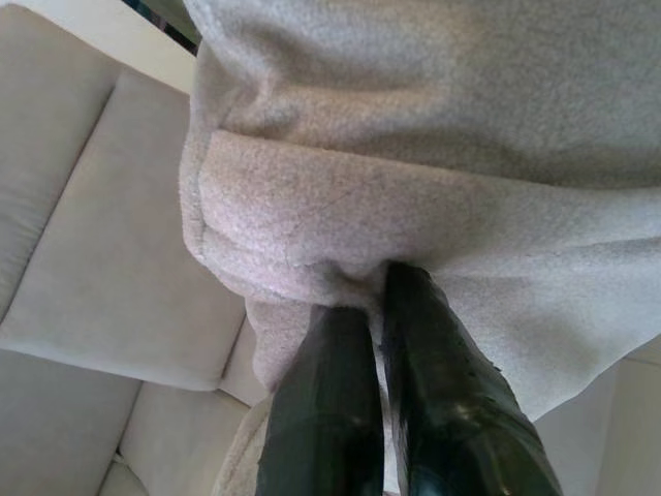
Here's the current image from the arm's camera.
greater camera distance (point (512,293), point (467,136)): Point (512,293).
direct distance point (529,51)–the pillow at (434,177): 25 millimetres.
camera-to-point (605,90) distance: 71 millimetres.
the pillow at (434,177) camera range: 70 millimetres.
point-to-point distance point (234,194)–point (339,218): 19 millimetres.
